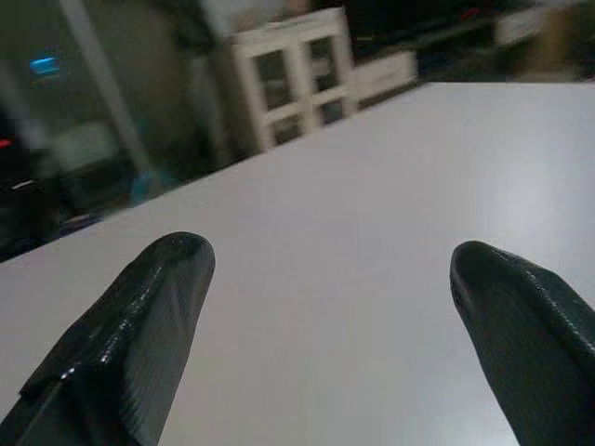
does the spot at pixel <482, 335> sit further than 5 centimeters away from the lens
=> yep
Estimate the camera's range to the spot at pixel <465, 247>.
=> ~10 centimeters
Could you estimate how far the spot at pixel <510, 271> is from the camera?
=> ~8 centimeters
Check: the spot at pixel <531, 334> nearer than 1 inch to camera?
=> nope
